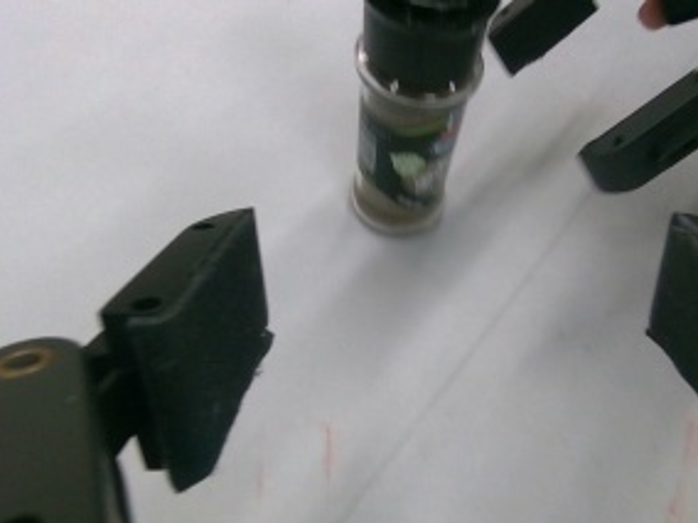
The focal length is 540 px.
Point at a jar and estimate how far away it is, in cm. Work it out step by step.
Position in the image: (411, 136)
Opposite edges: (359, 99), (460, 120)
Size in the image = sqrt((460 - 359)^2 + (120 - 99)^2) = 103 px
Real size ≈ 3.5 cm
Distance = focal length * real size / size in the image = 540 * 3.5 / 103 = 18.3 cm
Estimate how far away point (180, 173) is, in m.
0.231
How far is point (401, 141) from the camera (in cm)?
18.3
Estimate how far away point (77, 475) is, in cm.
5.4
